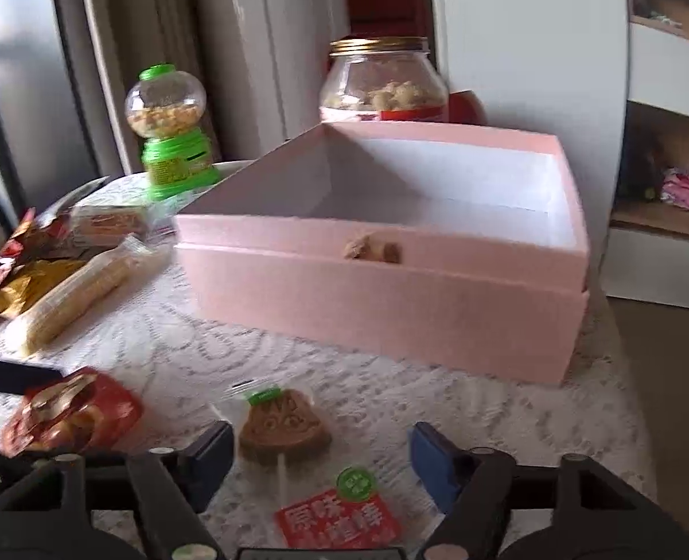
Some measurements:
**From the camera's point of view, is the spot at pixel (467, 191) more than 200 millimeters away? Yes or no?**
Yes.

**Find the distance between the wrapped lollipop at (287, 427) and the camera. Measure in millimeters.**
159 millimeters.

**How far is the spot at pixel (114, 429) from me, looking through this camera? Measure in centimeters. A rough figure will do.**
16 centimeters.

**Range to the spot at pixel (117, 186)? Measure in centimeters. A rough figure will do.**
52 centimeters.

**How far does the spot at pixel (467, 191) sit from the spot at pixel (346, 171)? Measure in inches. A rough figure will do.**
4 inches.

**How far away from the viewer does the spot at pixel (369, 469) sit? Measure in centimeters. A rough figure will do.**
15 centimeters.

